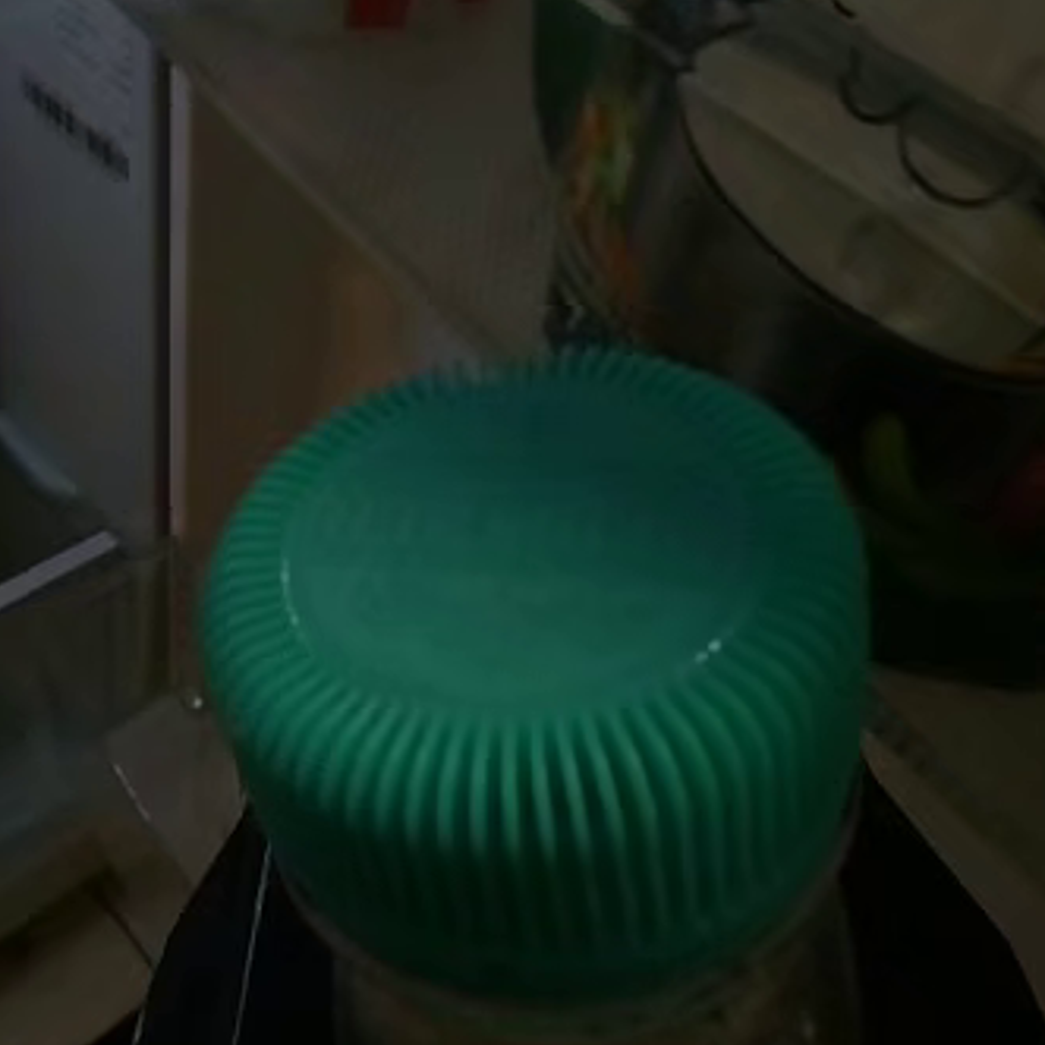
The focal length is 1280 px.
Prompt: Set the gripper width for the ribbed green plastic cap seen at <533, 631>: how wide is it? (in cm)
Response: 3.1 centimeters

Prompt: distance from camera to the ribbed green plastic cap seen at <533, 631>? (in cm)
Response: 6.0 centimeters

